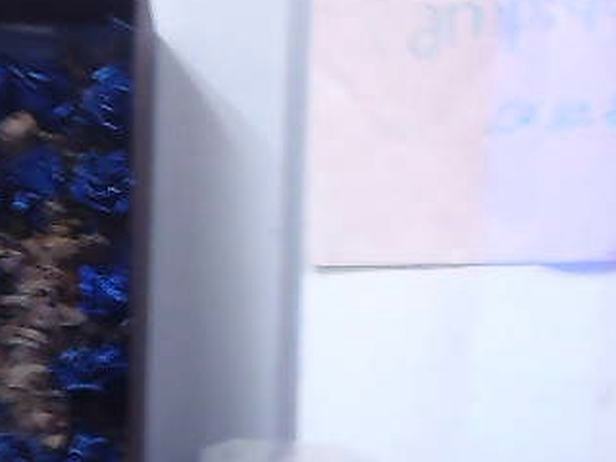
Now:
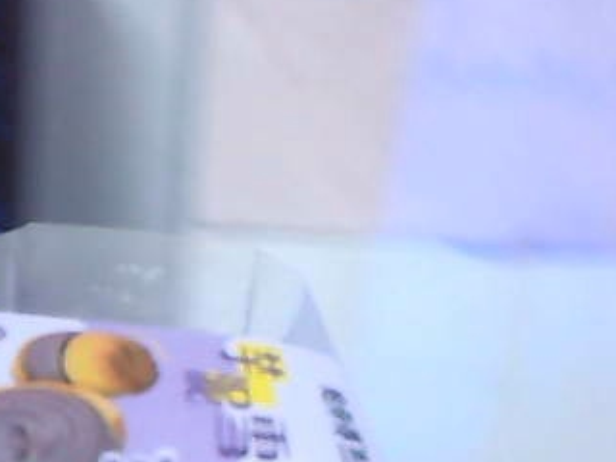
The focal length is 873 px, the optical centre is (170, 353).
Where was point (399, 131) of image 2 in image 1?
[495, 176]
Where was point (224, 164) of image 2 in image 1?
[337, 217]
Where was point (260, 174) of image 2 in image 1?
[371, 222]
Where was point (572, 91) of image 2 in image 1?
out of view
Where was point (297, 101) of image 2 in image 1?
[399, 157]
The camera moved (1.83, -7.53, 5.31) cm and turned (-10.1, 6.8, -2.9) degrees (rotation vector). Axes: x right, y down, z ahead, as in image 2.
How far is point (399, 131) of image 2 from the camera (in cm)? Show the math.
In image 1: (495, 176)
Lens distortion: small
With the camera's turn undone = (495, 176) rotated by (10.1, -6.8, 2.9) degrees = (407, 33)
Disparity in y = 33 - 131 = -98 px
Pixels from centre = 33 - 353 = -320 px
Depth = (focal length * move down - pixels from centre * move ahead) / disparity = (873 * (-7.53) - (-320) * 5.31) / (-98) = (-6573.69 - (-1699.2)) / (-98) = -4874.49 / (-98) = 49.7 cm
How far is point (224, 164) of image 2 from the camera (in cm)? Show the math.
In image 1: (337, 217)
Lens distortion: small
With the camera's turn undone = (337, 217) rotated by (10.1, -6.8, 2.9) degrees = (247, 63)
Disparity in y = 63 - 164 = -101 px
Pixels from centre = 63 - 353 = -290 px
Depth = (focal length * move down - pixels from centre * move ahead) / disparity = (873 * (-7.53) - (-290) * 5.31) / (-101) = (-6573.69 - (-1539.9)) / (-101) = -5033.79 / (-101) = 49.8 cm
